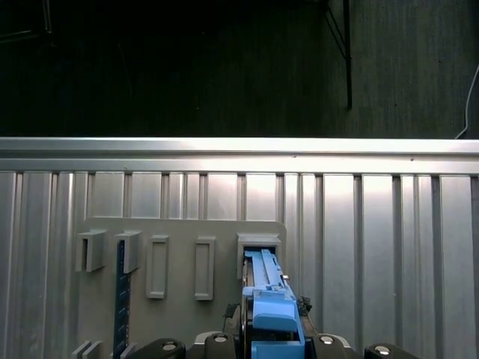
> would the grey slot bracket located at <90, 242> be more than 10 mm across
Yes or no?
Yes
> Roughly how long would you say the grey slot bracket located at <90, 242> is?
That's around 3.7 cm.
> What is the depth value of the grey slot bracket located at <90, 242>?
About 27.5 cm from the camera.
